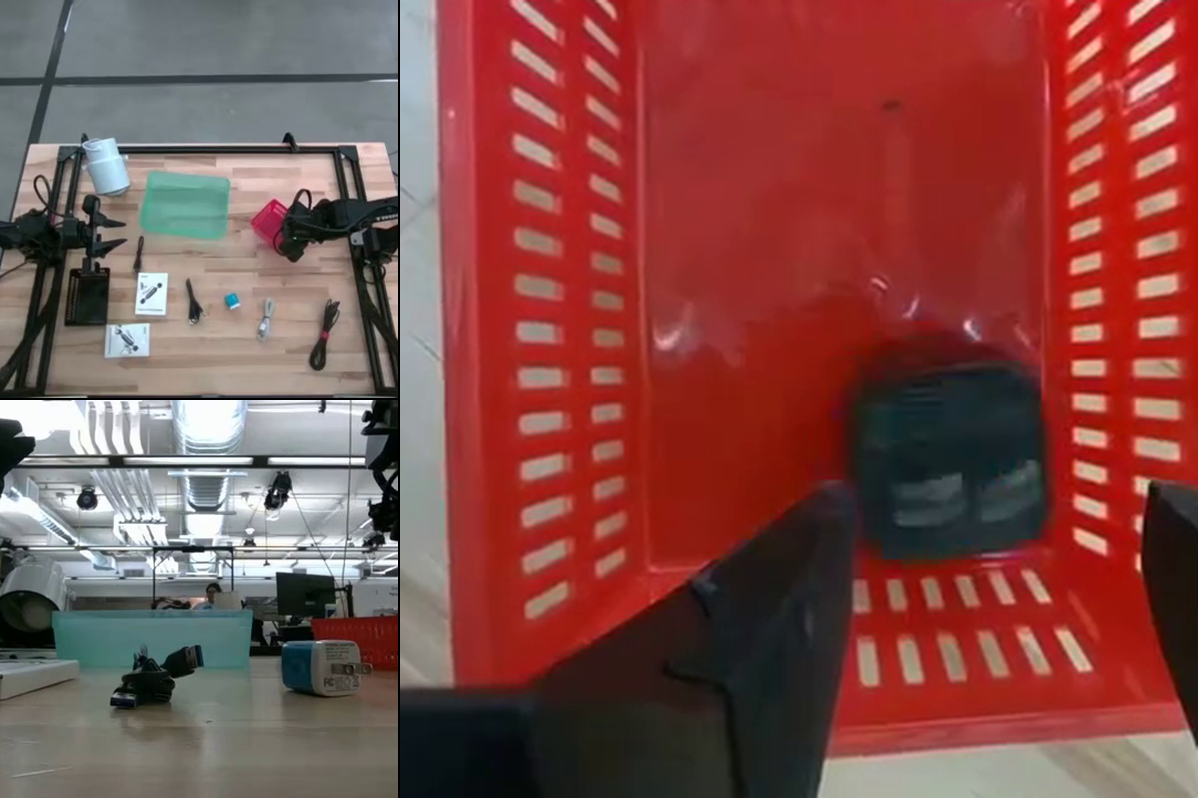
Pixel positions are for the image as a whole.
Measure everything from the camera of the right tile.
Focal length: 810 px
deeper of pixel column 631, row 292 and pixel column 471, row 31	pixel column 631, row 292
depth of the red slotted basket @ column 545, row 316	146 millimeters
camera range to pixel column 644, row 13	173 millimeters
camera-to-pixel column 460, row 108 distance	127 millimeters
